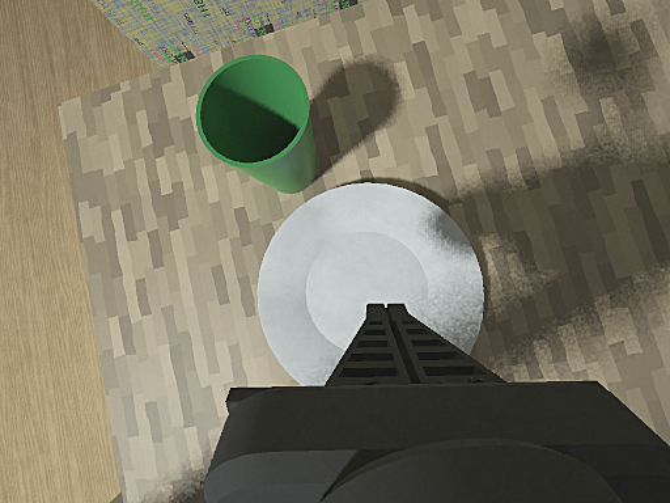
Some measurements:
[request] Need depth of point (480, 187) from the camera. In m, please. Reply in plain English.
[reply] Maybe 0.236 metres.
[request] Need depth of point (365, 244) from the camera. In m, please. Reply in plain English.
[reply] Maybe 0.239 metres.
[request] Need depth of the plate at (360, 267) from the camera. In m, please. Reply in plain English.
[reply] Maybe 0.238 metres.
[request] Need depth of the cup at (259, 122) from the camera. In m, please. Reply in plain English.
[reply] Maybe 0.215 metres.
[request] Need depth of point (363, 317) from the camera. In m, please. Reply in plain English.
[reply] Maybe 0.234 metres.
